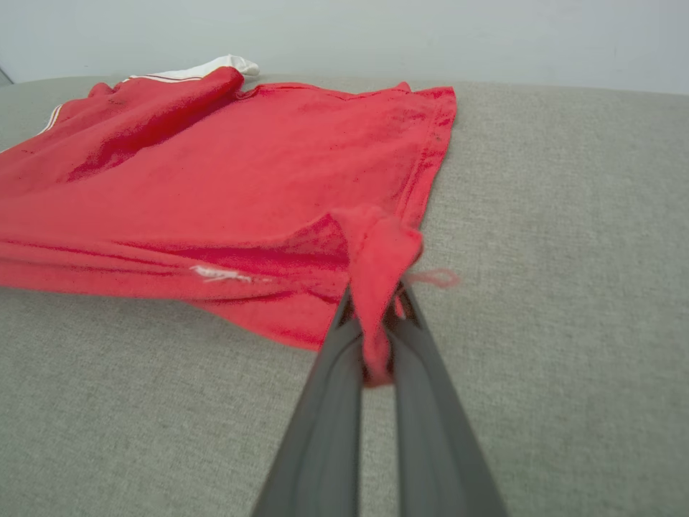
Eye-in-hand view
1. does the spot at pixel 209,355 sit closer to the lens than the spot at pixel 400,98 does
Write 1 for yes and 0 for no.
1
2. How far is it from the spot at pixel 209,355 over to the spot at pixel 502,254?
6.7 inches
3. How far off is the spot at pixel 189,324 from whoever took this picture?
7.9 inches
